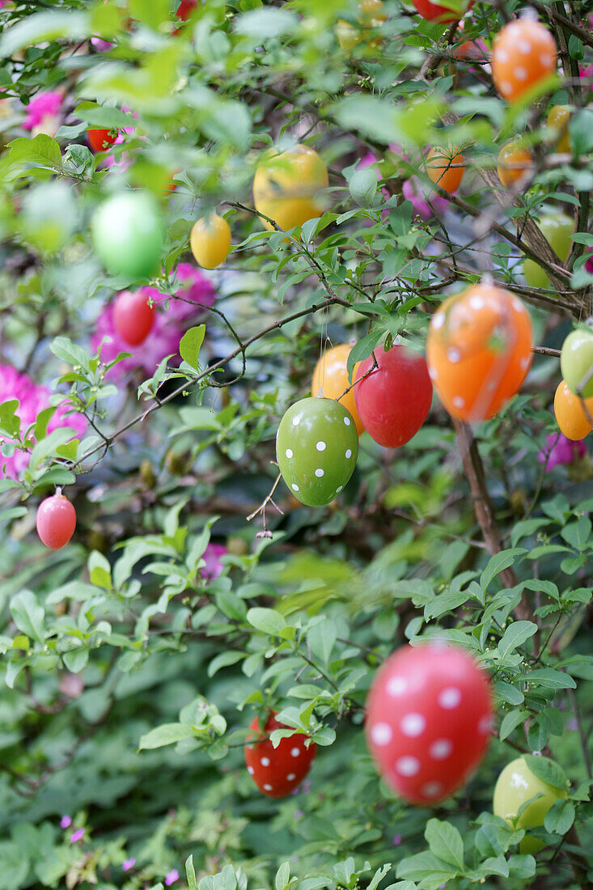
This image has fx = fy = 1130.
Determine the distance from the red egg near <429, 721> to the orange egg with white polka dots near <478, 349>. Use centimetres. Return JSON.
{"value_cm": 15.1}

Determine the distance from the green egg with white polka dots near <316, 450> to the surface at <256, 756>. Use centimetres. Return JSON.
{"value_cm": 32.3}

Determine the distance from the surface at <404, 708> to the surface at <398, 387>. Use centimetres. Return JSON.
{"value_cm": 27.7}

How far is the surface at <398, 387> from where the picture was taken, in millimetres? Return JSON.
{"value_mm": 646}

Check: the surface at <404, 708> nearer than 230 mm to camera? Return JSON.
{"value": false}

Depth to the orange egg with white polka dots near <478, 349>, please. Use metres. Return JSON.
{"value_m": 0.458}

